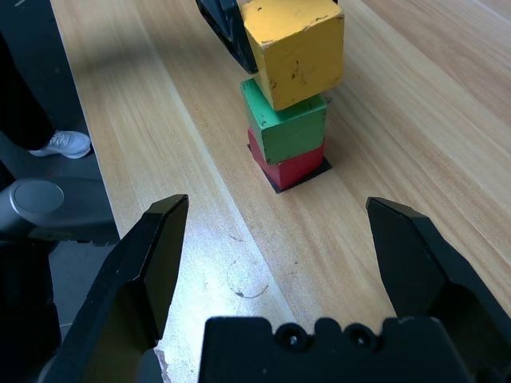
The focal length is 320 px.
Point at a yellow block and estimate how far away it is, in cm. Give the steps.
Location: (295, 35)
Endpoints: (254, 57), (343, 39)
Size in the image = sqrt((343 - 254)^2 + (57 - 39)^2) = 91 px
Actual size ≈ 4.2 cm
Depth = focal length * actual size / size in the image = 320 * 4.2 / 91 = 14.8 cm
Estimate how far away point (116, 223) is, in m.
0.243
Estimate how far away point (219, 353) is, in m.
0.057
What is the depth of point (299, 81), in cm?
15.7
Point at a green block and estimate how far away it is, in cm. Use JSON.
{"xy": [290, 132], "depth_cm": 18.8}
